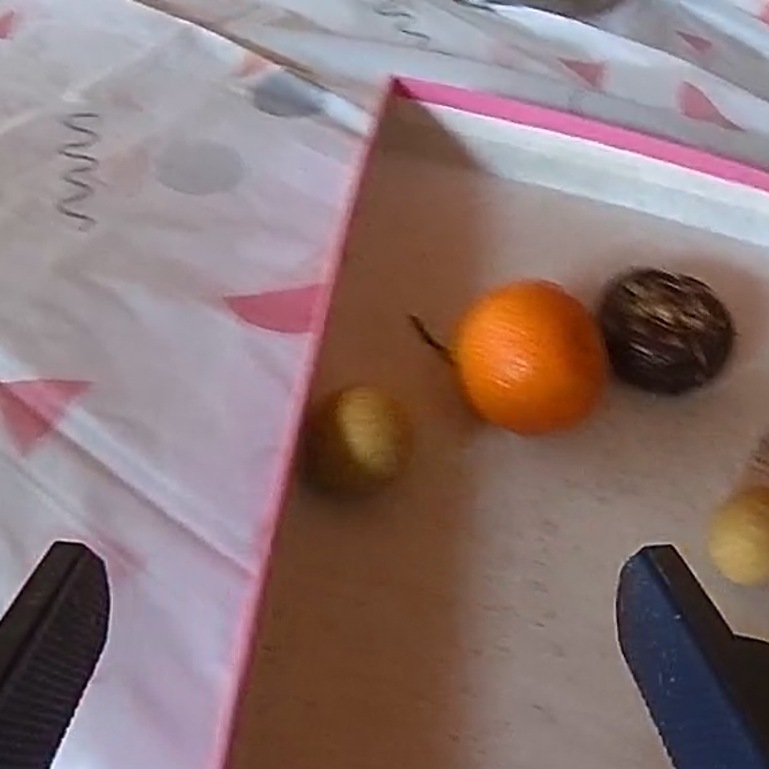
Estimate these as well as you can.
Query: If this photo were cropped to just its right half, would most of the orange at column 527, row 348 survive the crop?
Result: yes
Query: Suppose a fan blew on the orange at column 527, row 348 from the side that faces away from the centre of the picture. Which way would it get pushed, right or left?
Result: left
